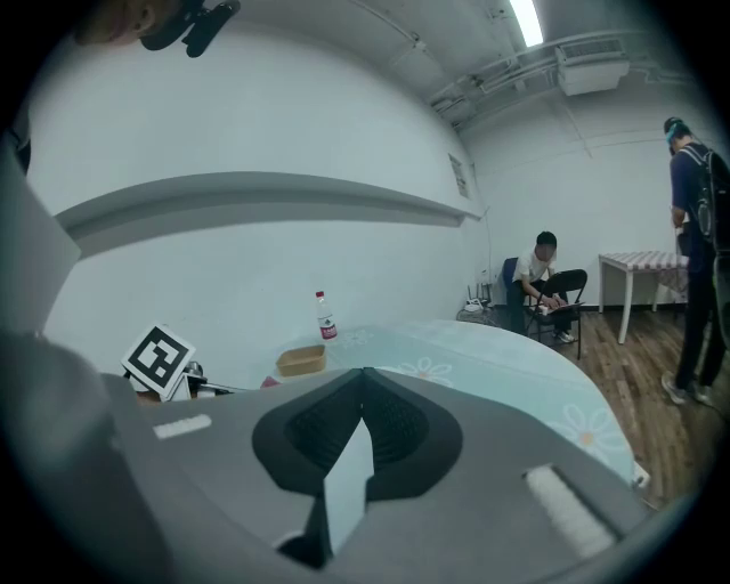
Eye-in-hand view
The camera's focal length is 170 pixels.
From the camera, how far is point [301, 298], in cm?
The camera is separated from point [301, 298] by 80.4 cm.
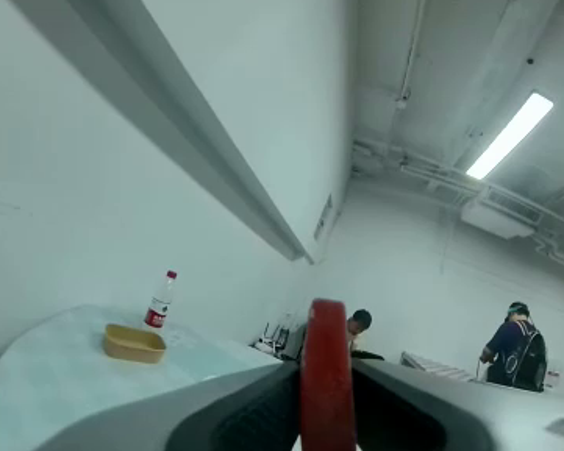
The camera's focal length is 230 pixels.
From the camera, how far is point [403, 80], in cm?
The camera is separated from point [403, 80] by 174.0 cm.
